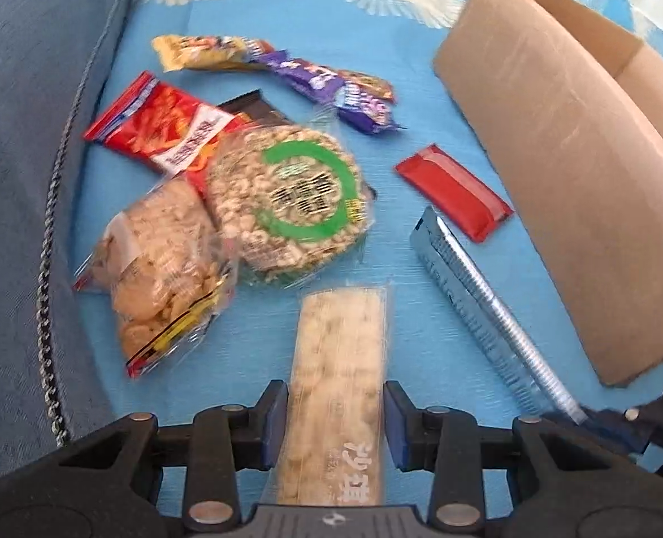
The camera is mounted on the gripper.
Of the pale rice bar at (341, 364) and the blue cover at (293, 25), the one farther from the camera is the blue cover.
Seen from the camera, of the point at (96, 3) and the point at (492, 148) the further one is the point at (492, 148).
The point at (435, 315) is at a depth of 23.5 cm.
